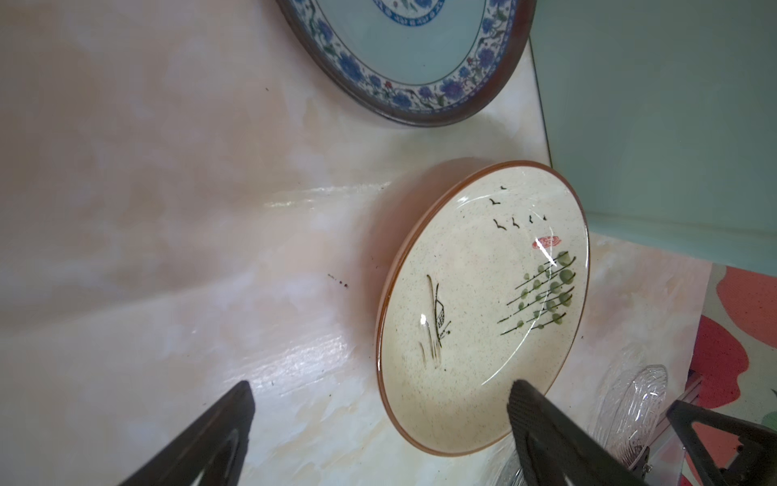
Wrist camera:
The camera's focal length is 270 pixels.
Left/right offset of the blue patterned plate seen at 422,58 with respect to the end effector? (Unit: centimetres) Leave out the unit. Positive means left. -2.3
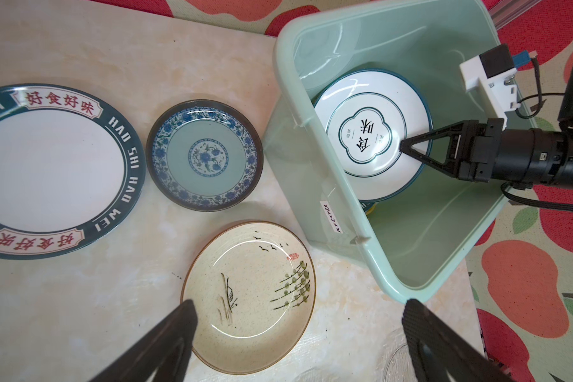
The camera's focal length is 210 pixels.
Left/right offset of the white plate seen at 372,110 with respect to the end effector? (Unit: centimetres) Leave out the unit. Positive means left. -10.6
